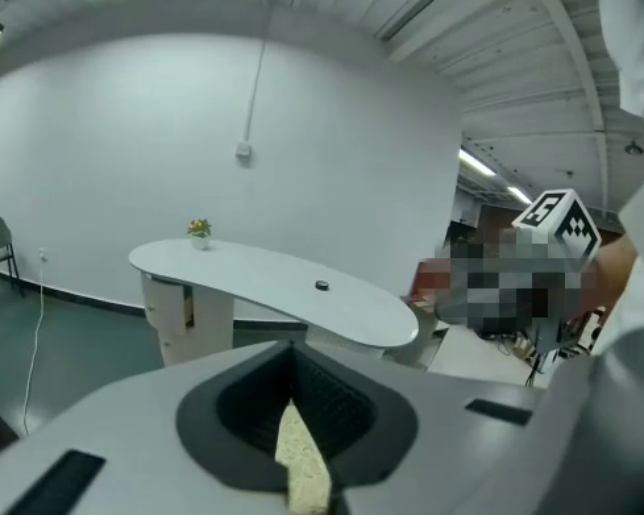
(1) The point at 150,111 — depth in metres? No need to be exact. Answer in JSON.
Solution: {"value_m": 0.8}
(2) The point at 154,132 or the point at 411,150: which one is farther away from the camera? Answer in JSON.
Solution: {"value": "point at 411,150"}
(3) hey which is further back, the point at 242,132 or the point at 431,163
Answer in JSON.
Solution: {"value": "point at 431,163"}
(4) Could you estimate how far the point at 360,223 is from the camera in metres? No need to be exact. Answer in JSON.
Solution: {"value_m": 1.5}
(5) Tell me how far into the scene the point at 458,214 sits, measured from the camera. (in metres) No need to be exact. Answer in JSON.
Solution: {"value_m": 4.3}
